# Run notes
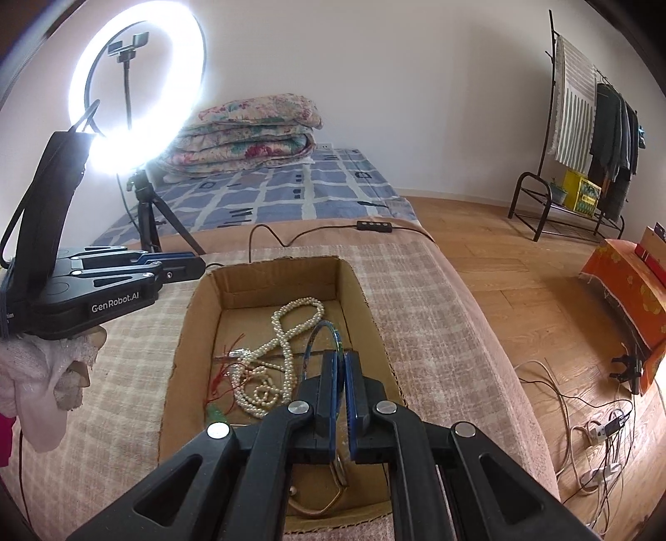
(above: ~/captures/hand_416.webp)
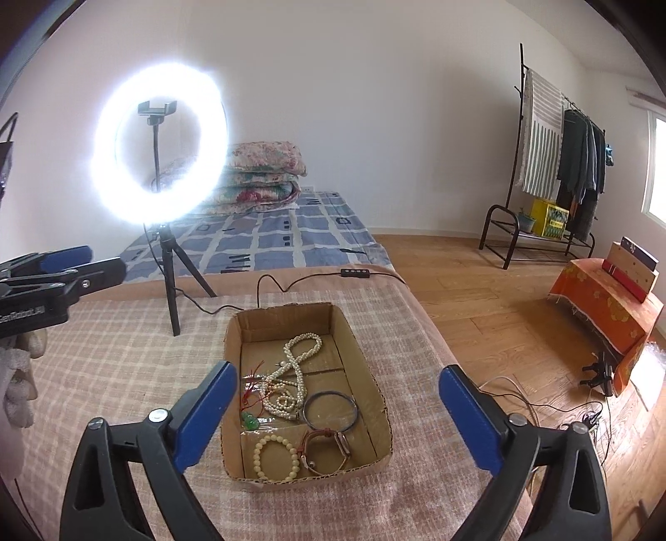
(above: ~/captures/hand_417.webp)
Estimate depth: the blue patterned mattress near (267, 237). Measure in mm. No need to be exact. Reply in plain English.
The blue patterned mattress near (267, 237) lies at roughly 857mm from the camera.
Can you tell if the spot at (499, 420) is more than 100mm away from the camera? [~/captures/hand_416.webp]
Yes
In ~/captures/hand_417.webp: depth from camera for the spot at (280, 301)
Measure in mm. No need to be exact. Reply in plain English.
The distance from the camera to the spot at (280, 301) is 515mm.
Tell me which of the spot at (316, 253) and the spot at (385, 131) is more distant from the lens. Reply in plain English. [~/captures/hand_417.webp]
Given the spot at (316, 253) and the spot at (385, 131), the farther one from the lens is the spot at (385, 131).
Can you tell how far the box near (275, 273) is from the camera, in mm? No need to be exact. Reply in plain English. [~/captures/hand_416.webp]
The box near (275, 273) has a depth from the camera of 297mm.
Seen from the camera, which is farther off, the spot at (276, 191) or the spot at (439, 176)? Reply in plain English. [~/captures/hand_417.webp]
Between the spot at (276, 191) and the spot at (439, 176), the object deeper in the scene is the spot at (439, 176).
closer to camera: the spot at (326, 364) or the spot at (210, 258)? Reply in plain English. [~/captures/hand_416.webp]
Checking the spot at (326, 364) against the spot at (210, 258), the one with less depth is the spot at (326, 364).
